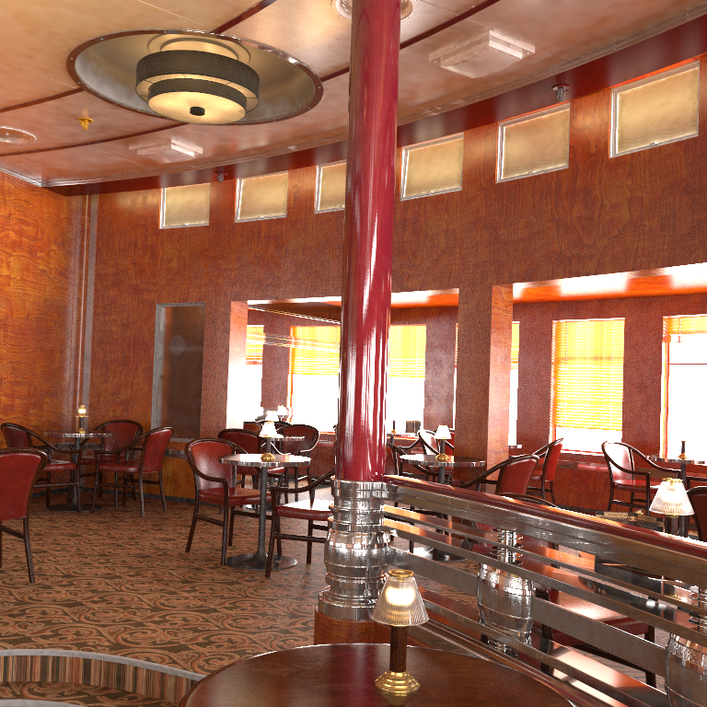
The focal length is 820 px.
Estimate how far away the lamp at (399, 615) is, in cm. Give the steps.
Edges: (399, 568), (399, 697)
Actual size: about 28.7 cm
Apparent size = 697 - 568 = 129 px
Distance from the camera = focal length * actual size / apparent size = 820 * 28.7 / 129 = 182.4 cm
